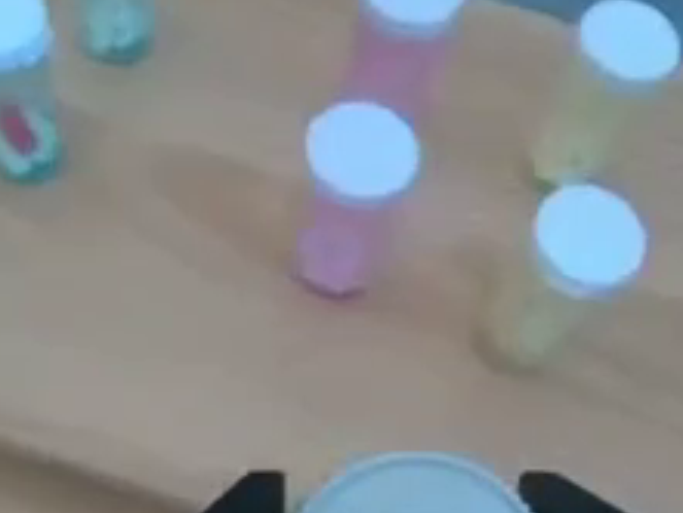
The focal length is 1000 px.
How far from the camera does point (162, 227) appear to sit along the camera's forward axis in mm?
290

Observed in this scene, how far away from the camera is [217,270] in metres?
0.286

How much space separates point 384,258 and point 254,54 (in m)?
0.084

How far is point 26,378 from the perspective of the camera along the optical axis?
0.266 meters

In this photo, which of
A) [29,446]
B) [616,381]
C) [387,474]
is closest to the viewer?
[387,474]

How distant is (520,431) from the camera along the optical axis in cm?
27.5

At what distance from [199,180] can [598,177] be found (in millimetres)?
120

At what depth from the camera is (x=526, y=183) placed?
1.017 feet

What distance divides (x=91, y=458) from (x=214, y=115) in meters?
0.111

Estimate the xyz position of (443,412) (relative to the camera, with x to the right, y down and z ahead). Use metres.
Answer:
(0.028, 0.043, 0.275)

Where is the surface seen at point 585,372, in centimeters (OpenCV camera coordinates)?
(6.9, 3.3, 28.4)

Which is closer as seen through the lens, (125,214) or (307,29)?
(125,214)

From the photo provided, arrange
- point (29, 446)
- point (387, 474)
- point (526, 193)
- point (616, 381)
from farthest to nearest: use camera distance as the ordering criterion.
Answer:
point (526, 193) → point (616, 381) → point (29, 446) → point (387, 474)

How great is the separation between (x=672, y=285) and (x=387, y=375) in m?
0.091

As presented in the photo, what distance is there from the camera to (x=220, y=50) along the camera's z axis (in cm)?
31.9

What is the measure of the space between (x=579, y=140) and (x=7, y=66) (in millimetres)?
154

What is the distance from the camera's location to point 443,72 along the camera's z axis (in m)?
0.325

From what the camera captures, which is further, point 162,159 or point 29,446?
point 162,159

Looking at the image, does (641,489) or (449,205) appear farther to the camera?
(449,205)

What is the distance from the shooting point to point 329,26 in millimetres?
326

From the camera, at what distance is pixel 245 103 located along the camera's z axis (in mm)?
312

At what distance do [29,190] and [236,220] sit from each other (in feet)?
0.197

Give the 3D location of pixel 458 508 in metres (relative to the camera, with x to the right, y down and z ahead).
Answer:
(0.011, 0.024, 0.094)
